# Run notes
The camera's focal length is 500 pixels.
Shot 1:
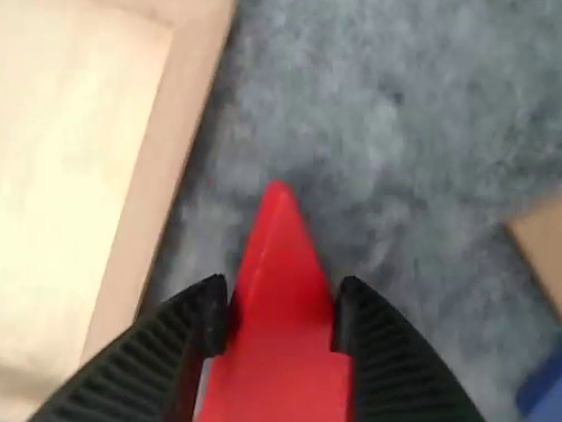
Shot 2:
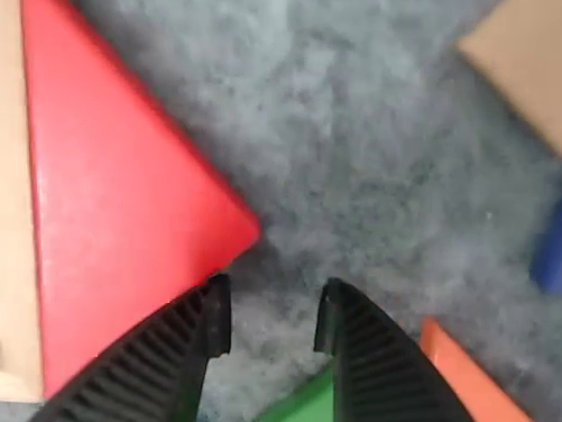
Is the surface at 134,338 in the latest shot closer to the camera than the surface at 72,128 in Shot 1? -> Yes.
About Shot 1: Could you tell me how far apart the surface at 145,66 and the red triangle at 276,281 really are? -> 5.6 centimeters.
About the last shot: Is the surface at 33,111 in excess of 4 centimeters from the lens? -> Yes.
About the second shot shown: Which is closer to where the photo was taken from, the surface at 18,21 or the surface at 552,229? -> The surface at 18,21.
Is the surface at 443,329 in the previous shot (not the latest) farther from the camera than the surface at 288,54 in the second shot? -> Yes.
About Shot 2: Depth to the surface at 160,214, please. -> 10.9 centimeters.
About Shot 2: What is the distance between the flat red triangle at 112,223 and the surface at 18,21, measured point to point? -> 4.3 centimeters.
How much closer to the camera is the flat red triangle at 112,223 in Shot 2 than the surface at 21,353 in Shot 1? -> 2.7 centimeters.
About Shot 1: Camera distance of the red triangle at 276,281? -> 11.1 centimeters.
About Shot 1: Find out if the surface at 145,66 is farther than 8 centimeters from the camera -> Yes.
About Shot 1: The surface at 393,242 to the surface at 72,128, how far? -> 8.2 centimeters.
